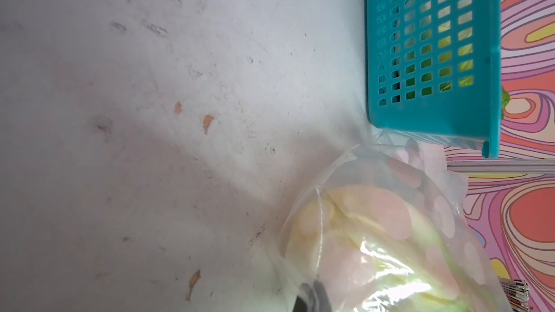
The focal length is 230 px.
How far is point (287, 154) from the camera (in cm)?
13.6
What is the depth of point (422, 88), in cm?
18.7
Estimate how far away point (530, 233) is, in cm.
66.4
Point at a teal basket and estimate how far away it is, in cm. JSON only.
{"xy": [433, 42], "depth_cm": 17.9}
